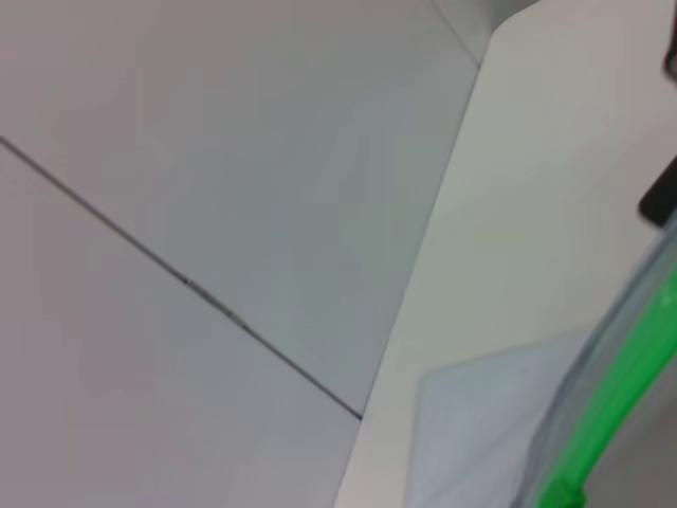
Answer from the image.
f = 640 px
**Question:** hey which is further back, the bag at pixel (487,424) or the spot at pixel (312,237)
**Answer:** The spot at pixel (312,237)

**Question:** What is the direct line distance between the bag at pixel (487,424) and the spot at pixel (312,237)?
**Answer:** 166 millimetres

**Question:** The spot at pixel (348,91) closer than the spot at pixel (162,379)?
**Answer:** No

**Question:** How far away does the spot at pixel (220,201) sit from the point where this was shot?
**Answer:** 393 millimetres

